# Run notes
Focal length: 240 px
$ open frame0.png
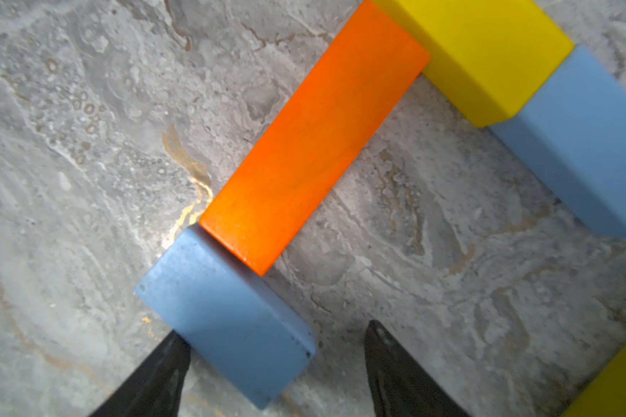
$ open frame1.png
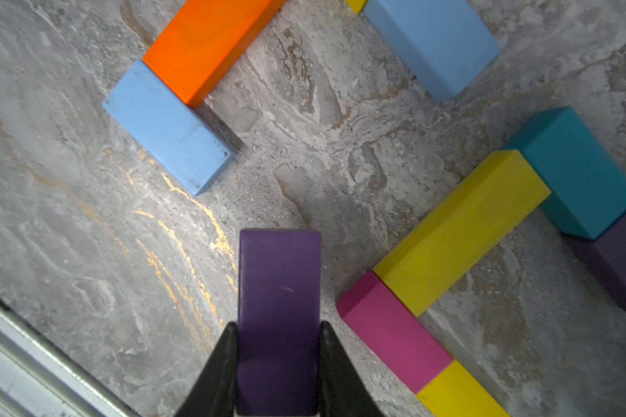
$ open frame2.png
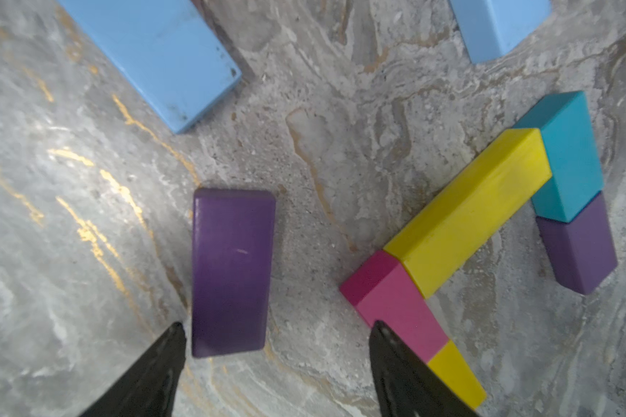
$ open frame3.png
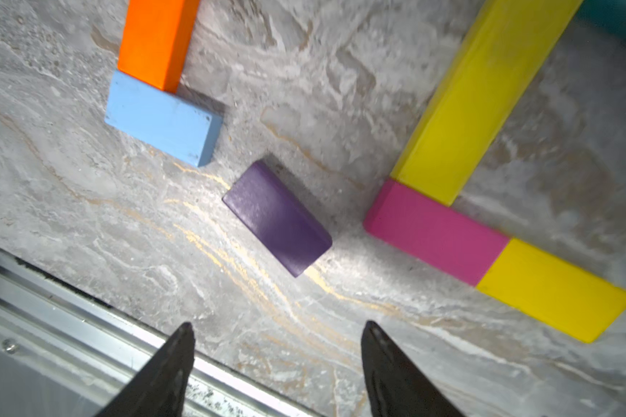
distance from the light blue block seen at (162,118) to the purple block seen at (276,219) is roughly 0.080 metres
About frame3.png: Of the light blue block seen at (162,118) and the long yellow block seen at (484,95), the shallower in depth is the long yellow block.
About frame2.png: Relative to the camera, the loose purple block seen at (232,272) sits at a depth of 0.093 metres.
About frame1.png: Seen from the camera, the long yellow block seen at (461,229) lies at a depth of 0.123 metres.
